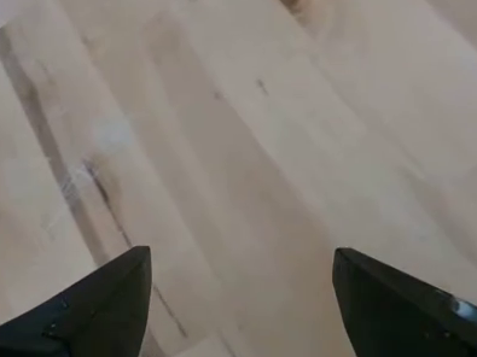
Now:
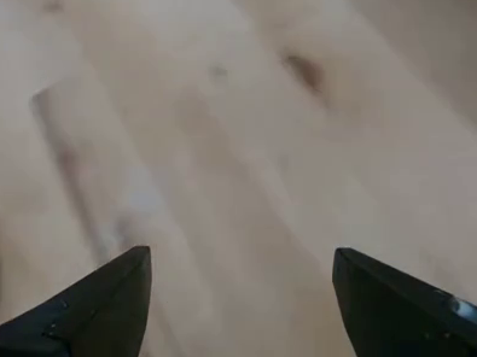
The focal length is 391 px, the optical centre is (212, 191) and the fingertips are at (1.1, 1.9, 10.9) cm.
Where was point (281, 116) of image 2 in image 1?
[259, 39]
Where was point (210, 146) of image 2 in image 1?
[184, 75]
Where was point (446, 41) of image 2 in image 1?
out of view
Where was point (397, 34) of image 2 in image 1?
out of view
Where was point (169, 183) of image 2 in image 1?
[142, 117]
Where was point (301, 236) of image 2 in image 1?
[285, 169]
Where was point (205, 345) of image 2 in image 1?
[186, 282]
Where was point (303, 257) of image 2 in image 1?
[290, 194]
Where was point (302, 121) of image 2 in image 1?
[281, 43]
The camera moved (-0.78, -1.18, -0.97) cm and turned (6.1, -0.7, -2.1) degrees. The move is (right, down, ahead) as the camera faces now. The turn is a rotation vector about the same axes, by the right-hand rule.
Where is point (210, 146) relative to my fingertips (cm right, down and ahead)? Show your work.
Match in image 1: (184, 75)
Lens distortion: small
Corrected for the turn = (184, 75) rotated by (-6.1, 0.7, 2.1) degrees = (193, 118)
Shift in y = 118 - 146 = -28 px
Pixels from centre = 118 - 191 = -73 px
Depth = (focal length * move down - pixels from centre * move ahead) / shift = (391 * (-1.18) - (-73) * (-0.97)) / (-28) = (-461.38 - 70.81) / (-28) = -532.19 / (-28) = 19.0 cm
Right of the camera = (x - centre x) * depth / focal length = (210 - 212) * 19.0 / 391 = -0.1 cm
Down from the camera = (y - centre y) * depth / focal length = (146 - 191) * 19.0 / 391 = -2.2 cm
Offset = (right, down, depth) - fingertips = (-0.1, -2.2, 19.0) - (1.1, 1.9, 10.9) = (-1.2, -4.1, 8.1) cm
Between the fingers? no
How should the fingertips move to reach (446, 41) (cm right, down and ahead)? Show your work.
Match in image 1: out of view, so can't triangulate
Depth ≈ 17.4 cm
Right of the camera ≈ 10.5 cm
Down from the camera ≈ -6.8 cm
Offset = (right, down, depth) - fingertips = (10.5, -6.8, 17.4) - (1.1, 1.9, 10.9) = (9.4, -8.7, 6.5) cm
Between the fingers? no
